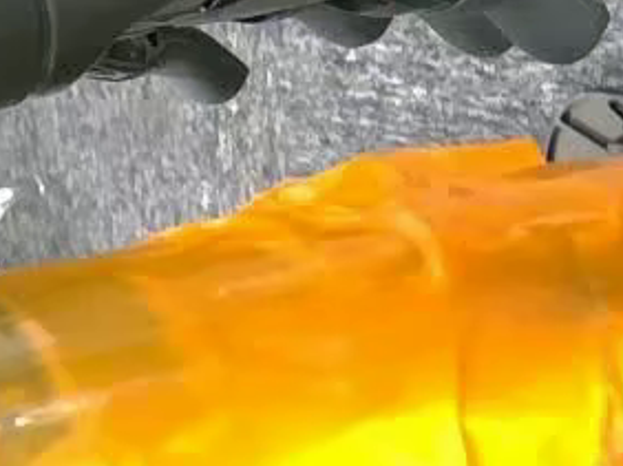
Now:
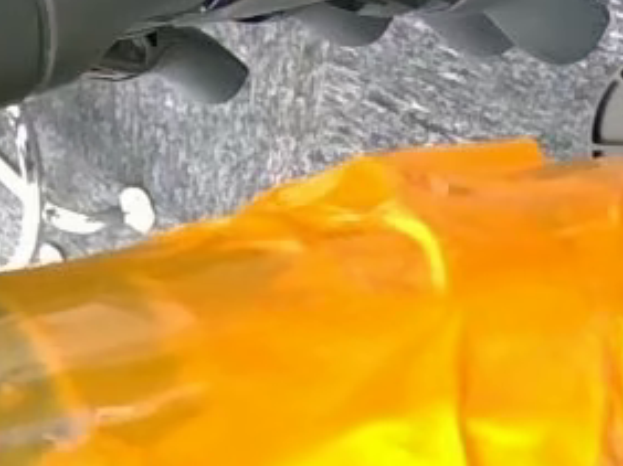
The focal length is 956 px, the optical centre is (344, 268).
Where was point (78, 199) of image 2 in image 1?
hidden
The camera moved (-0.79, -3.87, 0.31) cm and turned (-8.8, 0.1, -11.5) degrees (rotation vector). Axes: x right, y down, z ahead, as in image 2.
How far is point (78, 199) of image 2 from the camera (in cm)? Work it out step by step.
Same point in image 1: hidden, so can't triangulate
Estimated depth ≈ 109.1 cm
